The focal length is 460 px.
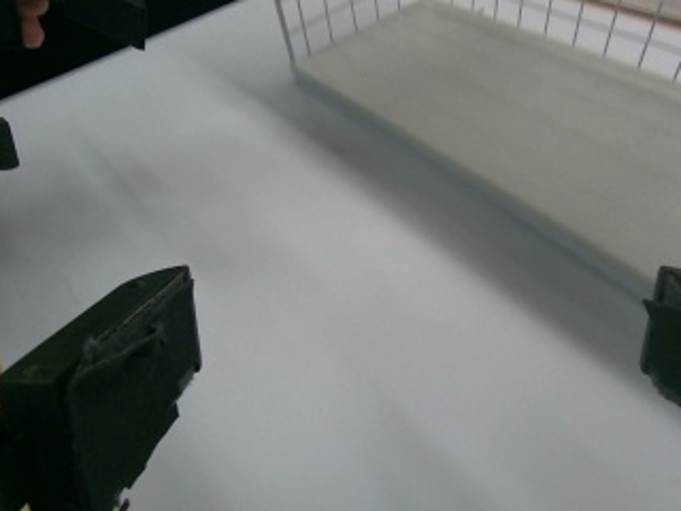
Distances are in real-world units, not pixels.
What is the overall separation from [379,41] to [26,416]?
1.248ft

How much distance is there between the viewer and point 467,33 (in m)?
0.363

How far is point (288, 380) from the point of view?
0.219 meters

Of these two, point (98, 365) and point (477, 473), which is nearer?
point (98, 365)

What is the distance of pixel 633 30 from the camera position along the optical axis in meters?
0.349

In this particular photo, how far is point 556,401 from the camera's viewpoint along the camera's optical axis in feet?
0.622

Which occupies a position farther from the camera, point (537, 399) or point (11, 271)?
point (11, 271)

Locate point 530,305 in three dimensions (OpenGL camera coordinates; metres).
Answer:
(0.093, -0.024, -0.220)

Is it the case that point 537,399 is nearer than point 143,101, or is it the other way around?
point 537,399

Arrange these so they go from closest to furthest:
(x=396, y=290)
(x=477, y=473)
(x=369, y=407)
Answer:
(x=477, y=473), (x=369, y=407), (x=396, y=290)

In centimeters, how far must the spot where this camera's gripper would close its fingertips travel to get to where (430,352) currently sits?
11.3

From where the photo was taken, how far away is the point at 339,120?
13.48 inches

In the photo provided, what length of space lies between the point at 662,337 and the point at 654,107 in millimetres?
258

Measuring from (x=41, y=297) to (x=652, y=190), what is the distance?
1.133 feet

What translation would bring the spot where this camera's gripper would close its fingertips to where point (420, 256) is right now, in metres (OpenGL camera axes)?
(0.026, 0.006, -0.139)

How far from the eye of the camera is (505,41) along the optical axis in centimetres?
34.6

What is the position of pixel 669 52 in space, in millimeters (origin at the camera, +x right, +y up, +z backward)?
(244, 151, -322)

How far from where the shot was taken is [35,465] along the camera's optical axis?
59 mm

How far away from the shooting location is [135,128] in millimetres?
381

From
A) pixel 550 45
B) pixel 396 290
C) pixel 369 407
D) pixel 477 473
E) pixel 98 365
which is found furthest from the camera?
pixel 550 45

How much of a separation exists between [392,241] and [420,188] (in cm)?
4.5

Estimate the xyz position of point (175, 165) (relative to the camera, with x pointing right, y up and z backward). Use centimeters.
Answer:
(-11.7, 6.5, -34.1)

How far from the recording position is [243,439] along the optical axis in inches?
8.10

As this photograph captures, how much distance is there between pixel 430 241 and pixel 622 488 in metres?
0.143

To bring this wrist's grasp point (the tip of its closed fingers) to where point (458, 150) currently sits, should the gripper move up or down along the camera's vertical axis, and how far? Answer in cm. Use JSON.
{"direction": "up", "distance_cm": 7.1}

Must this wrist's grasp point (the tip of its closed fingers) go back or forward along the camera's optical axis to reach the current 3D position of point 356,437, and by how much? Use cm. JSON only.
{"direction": "forward", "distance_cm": 8.6}
